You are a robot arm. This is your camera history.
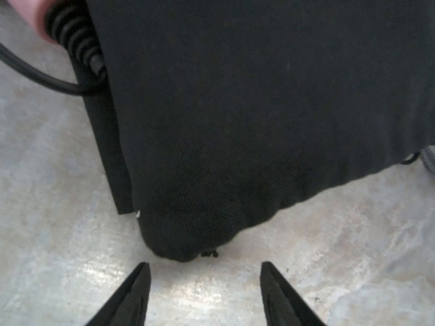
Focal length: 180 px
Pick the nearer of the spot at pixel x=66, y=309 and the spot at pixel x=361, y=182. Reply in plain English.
The spot at pixel x=66, y=309 is nearer the lens.
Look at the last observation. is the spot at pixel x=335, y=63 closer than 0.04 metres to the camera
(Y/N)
N
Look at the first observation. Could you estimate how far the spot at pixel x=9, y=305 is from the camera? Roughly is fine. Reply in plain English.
Looks like 0.09 metres.
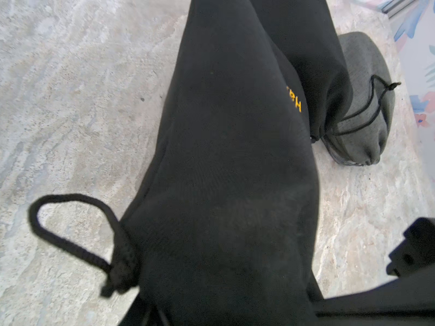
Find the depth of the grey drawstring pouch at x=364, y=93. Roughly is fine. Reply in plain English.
The depth is 0.31 metres.
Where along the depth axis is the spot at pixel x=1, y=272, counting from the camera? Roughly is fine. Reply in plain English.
Around 0.14 metres.
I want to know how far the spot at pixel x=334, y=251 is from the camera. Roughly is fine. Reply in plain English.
Looks like 0.32 metres.
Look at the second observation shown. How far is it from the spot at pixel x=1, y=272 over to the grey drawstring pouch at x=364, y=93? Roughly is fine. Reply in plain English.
About 0.50 metres apart.
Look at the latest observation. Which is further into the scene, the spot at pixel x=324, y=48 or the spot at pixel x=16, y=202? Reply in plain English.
The spot at pixel x=324, y=48 is the more distant one.
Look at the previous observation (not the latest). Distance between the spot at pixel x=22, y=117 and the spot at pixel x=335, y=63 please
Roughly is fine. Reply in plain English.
They're about 0.18 metres apart.
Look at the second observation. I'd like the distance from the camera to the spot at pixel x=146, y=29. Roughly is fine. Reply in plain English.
About 0.23 metres.
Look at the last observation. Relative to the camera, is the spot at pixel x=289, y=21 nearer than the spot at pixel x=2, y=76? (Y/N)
N
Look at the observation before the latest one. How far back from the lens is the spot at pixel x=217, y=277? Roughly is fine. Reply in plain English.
Roughly 0.12 metres.
